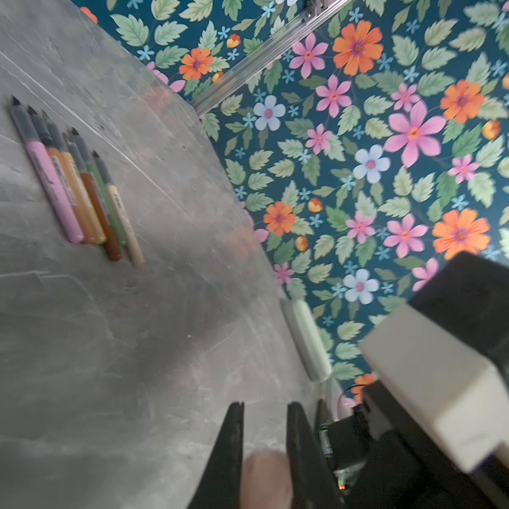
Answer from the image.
(1) Putting the pink-red pen at (37, 152) and the beige pen at (133, 248) in a lunchbox without changing their sideways order in the image, on which side does the beige pen at (133, 248) end up: left or right?
Solution: Right.
(2) In image coordinates where x increases rightward, what sign, positive or negative, does the horizontal displacement from the pink-red pen at (37, 152) to the beige pen at (133, 248) have?
Solution: Positive.
